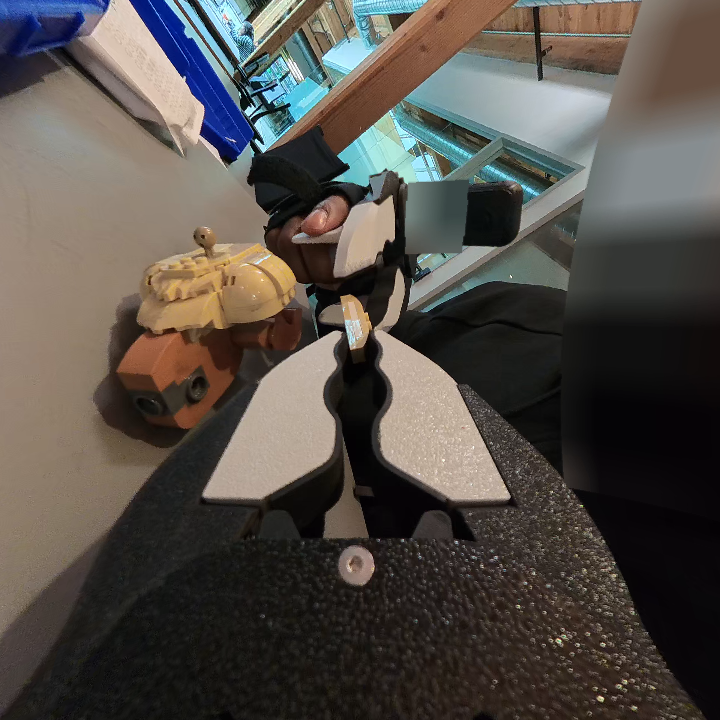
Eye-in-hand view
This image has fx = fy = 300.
From where the picture was taken, point (53, 273) is about 13.4 cm away.
From where the picture was taken, point (605, 53) is about 236.9 cm away.
From where the picture was taken, point (135, 45) is about 27.5 cm away.
From where the picture was taken, point (690, 643) is about 15.7 cm away.
From where the picture was taken, point (453, 383) is about 9.5 cm away.
From where the picture was taken, point (417, 281) is about 249.4 cm away.
Measured from the camera, point (519, 155) is 262.1 cm away.
As the crow flies, point (417, 281) to point (605, 53) is 228.9 cm.
